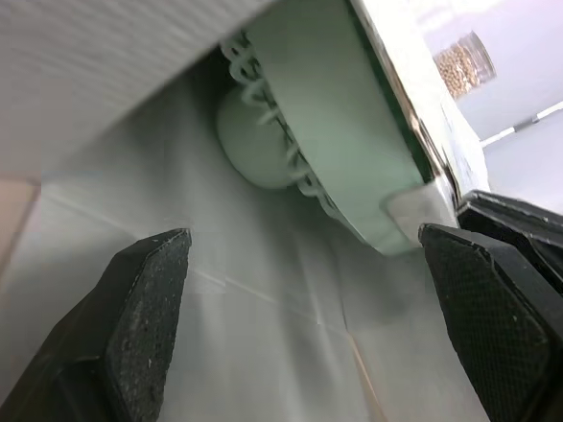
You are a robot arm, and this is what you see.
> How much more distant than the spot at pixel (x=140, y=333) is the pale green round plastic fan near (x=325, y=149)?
approximately 4.0 cm
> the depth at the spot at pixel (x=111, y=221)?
approximately 9.7 cm
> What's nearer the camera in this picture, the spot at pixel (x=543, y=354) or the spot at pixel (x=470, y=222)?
the spot at pixel (x=543, y=354)
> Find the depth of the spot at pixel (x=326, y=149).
approximately 10.6 cm
